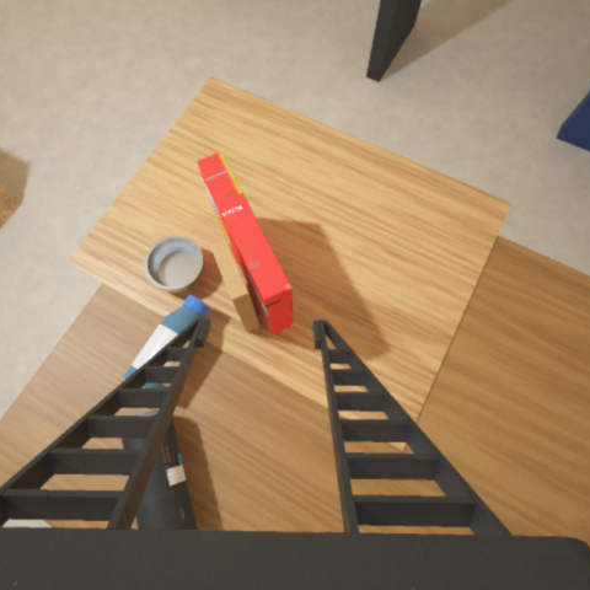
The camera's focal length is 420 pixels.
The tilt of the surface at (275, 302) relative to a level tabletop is 90 degrees.
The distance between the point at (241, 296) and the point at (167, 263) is 17cm.
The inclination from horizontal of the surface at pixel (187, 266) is 0 degrees.
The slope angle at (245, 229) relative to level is 0 degrees.
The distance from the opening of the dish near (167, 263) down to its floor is 2cm.
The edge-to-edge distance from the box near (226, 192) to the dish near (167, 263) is 3cm.
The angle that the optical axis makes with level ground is 71 degrees.
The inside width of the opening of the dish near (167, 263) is 6cm.
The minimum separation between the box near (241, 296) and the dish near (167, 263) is 3cm.
